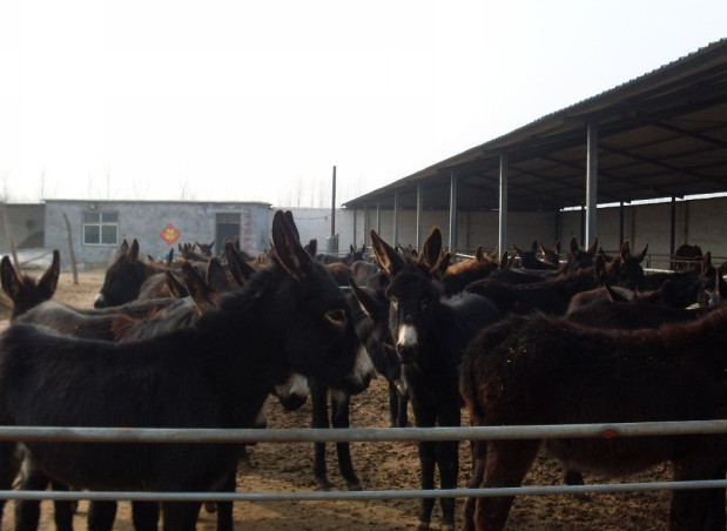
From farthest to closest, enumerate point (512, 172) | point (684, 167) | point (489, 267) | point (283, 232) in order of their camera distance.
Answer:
point (512, 172)
point (684, 167)
point (489, 267)
point (283, 232)

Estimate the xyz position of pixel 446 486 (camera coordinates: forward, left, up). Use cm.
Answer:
(536, -70, -185)

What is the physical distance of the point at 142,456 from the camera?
122 inches

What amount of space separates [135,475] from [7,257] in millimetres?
3116

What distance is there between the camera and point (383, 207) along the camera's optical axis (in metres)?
41.6

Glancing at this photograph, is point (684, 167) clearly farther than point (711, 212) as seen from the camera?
No

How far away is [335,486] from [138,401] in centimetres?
357

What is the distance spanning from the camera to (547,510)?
559cm

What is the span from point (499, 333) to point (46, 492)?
2.91m

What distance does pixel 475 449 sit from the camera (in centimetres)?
512

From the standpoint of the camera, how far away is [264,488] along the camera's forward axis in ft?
20.3

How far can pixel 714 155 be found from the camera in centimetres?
2027

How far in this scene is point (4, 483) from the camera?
350cm

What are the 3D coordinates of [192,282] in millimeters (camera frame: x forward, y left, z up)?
(4684, 1250, -124)

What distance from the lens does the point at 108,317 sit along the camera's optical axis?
5.16 m

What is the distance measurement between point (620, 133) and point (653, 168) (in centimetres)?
744

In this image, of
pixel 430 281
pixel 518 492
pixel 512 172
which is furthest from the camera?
pixel 512 172

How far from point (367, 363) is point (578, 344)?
1.47 metres

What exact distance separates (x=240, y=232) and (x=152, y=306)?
3109cm

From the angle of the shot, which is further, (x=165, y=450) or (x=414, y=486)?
(x=414, y=486)

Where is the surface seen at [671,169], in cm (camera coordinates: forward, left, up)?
(2328, -1115, 347)

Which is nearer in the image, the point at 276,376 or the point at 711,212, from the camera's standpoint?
the point at 276,376

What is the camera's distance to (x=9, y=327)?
3.72 meters
